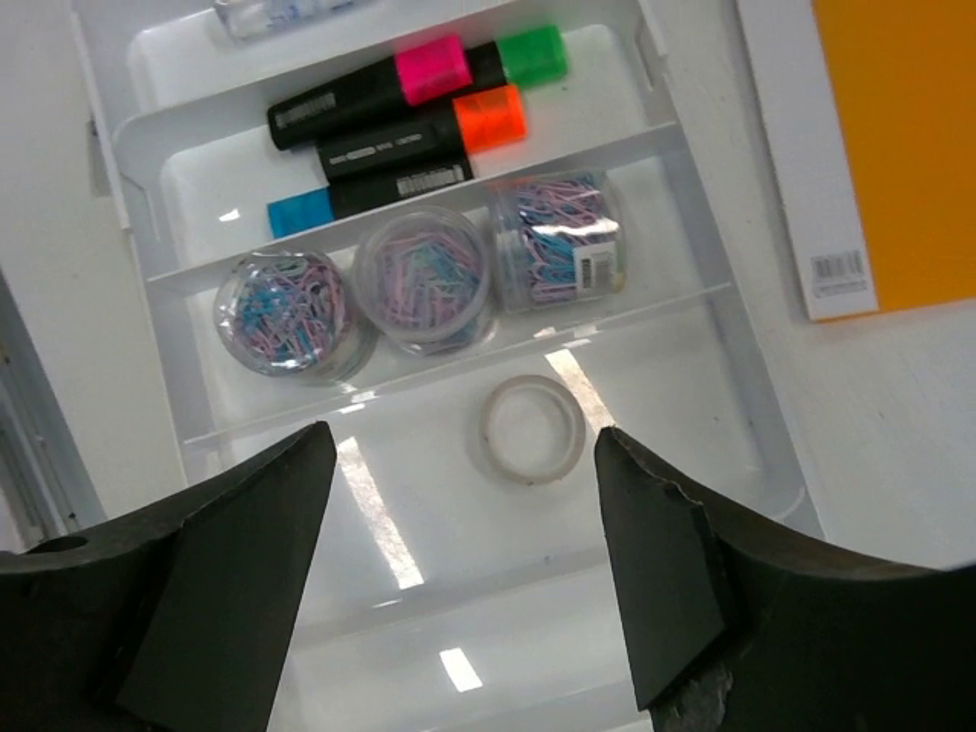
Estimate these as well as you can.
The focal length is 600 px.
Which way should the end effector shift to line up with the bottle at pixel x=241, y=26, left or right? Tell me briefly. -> Confirmed: left.
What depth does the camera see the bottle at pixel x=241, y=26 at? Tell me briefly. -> The bottle at pixel x=241, y=26 sits about 0.312 m away.
